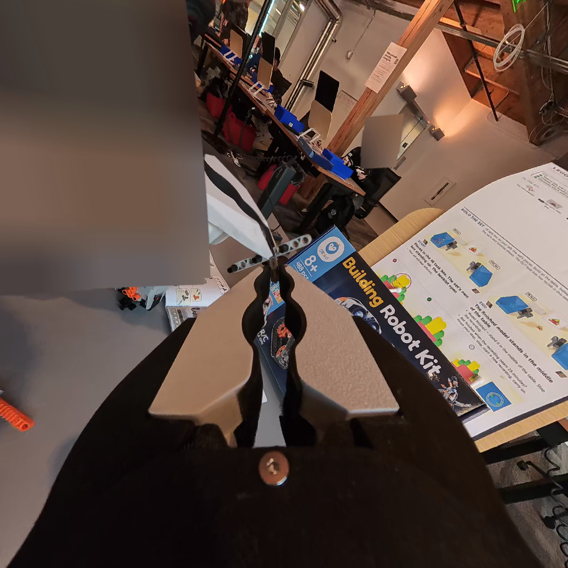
From the viewpoint of this photo, the open booklet at (188, 302) is 43 centimetres away.
The camera's distance to pixel (24, 502) comes out to 20 centimetres.
Pixel (294, 496) appears at a camera distance of 5 centimetres.
Measured in 3D, the distance from the open booklet at (188, 302) to the holed beam at (290, 246) is 30 centimetres.
The image puts the holed beam at (290, 246) at a depth of 19 centimetres.
From the camera's viewpoint, the farther of pixel (255, 170) and pixel (557, 193) is pixel (255, 170).
